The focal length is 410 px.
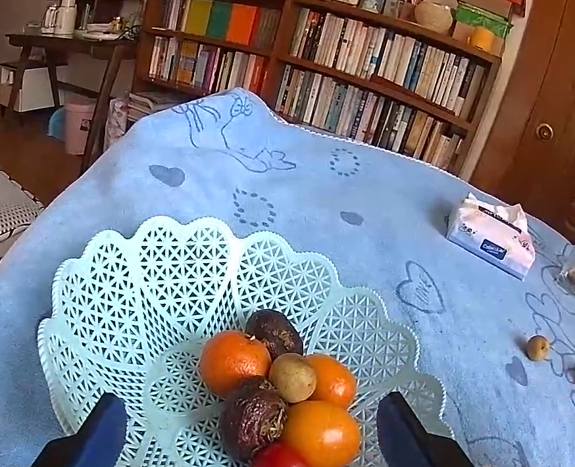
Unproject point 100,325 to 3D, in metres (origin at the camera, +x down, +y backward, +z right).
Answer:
(0.045, -0.188, -0.096)

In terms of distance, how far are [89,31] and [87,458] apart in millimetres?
2436

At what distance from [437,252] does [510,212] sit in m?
0.174

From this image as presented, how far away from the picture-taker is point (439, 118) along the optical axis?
135.3 cm

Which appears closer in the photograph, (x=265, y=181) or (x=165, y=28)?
(x=265, y=181)

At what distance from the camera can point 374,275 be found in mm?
386

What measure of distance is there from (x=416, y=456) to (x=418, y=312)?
0.946ft

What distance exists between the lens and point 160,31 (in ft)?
5.953

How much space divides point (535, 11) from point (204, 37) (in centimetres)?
143.4

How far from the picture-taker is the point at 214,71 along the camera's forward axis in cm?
177.2

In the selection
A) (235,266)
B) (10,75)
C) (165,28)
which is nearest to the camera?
(235,266)

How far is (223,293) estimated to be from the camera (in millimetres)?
267

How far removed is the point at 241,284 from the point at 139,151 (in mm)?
167

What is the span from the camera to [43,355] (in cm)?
12.2

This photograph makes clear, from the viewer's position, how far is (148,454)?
0.157 meters

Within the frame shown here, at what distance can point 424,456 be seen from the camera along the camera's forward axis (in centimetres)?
7.8

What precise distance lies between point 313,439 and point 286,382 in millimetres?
32

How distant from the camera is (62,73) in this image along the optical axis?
259.3 centimetres

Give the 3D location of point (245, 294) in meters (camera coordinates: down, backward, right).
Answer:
(0.041, -0.274, -0.028)

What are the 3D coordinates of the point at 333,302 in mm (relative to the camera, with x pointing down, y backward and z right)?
(47, -277, 32)

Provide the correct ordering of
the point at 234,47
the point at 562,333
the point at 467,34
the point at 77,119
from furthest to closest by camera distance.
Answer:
the point at 77,119
the point at 234,47
the point at 467,34
the point at 562,333

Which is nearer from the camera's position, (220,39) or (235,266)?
(235,266)

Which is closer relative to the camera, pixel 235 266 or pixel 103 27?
pixel 235 266
